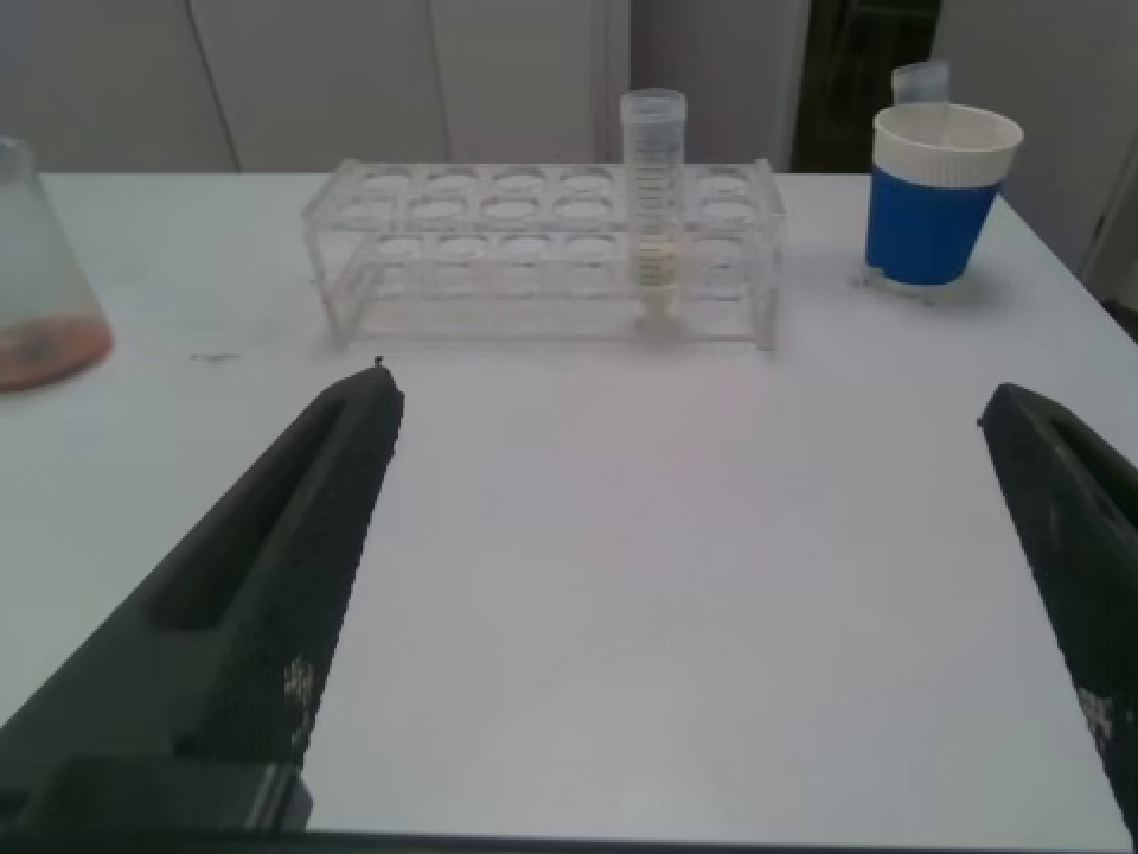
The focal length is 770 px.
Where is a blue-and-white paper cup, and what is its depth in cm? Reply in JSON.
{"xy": [942, 205], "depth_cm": 41.4}
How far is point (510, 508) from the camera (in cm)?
32.3
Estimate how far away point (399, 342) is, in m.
0.418
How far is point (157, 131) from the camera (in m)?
1.323
